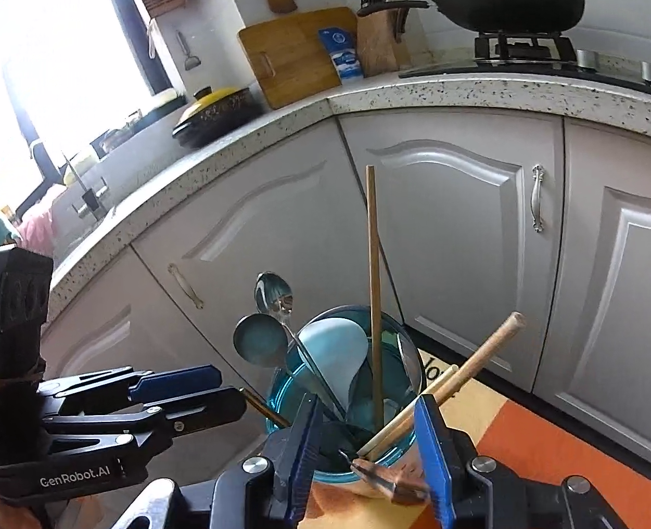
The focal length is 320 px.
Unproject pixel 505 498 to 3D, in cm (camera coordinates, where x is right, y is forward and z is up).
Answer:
(4.0, 5.0, -5.2)

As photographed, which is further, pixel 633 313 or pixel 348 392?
pixel 633 313

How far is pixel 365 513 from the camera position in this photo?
0.738ft

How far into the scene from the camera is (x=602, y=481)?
0.487ft

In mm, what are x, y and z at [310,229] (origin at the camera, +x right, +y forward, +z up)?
(-32, 686, 76)

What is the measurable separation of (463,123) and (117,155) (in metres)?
0.96

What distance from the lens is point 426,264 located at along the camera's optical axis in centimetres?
70.7

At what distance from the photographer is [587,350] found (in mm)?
421

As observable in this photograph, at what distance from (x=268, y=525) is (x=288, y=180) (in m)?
0.61

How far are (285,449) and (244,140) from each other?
0.53 metres

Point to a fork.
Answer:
(392, 482)

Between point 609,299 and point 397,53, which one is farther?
point 397,53

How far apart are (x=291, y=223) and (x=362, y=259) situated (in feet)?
0.77

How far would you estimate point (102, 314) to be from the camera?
46.0 cm

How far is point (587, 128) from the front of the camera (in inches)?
10.25

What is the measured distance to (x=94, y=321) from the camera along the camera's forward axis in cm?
45.2

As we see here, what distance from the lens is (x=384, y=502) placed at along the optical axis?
0.23 metres
